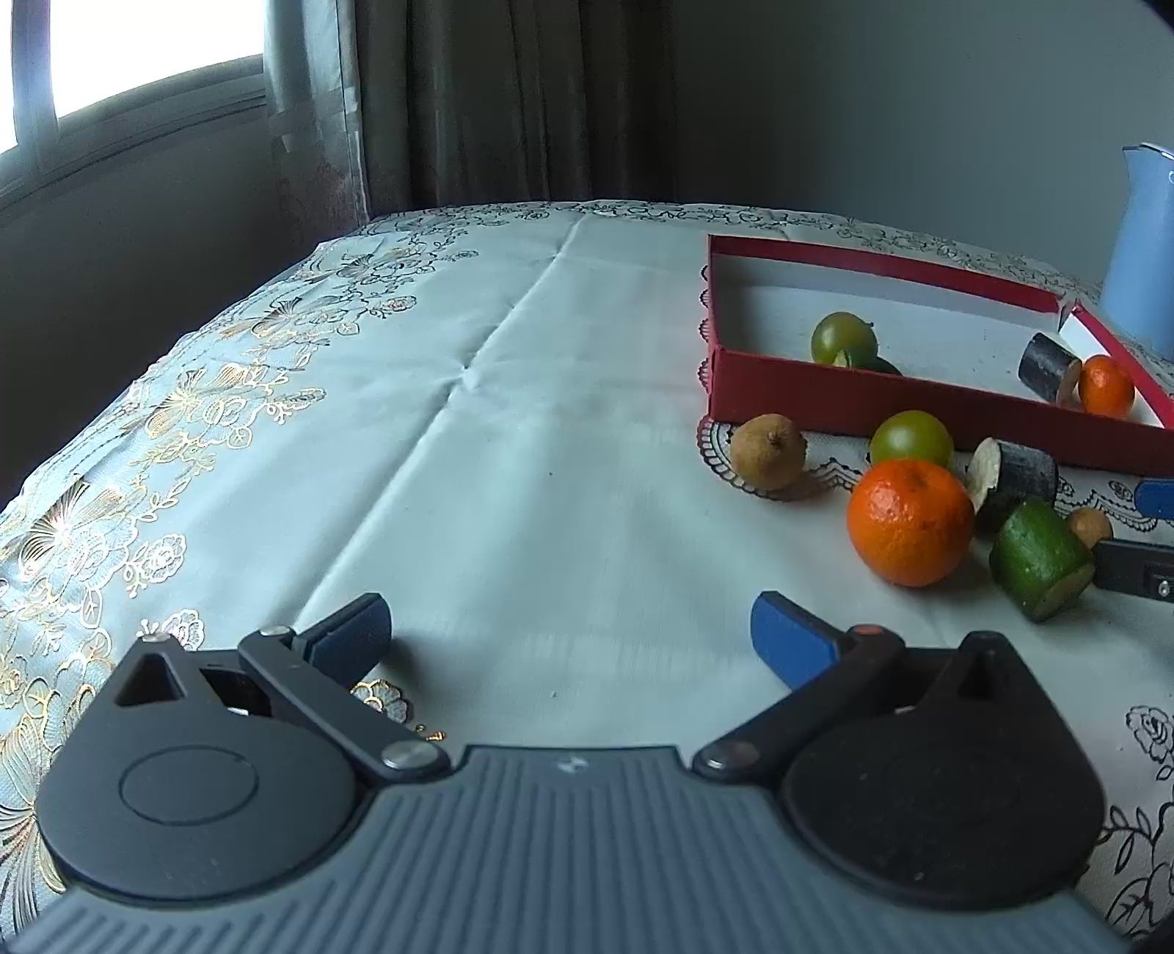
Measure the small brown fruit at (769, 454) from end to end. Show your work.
True span ~ 2.7 cm
Edge pixels: (750, 420), (787, 485)
Span in the image = sqrt((787 - 750)**2 + (485 - 420)**2) = 75 px
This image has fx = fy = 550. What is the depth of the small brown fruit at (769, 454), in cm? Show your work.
Depth = focal length * true span / span in the image = 550 * 2.7 / 75 = 19.8 cm
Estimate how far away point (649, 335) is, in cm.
30.0
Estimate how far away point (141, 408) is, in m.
0.281
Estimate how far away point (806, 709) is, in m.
0.068
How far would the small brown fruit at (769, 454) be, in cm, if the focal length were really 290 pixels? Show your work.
Depth = focal length * true span / span in the image = 290 * 2.7 / 75 = 10.4 cm
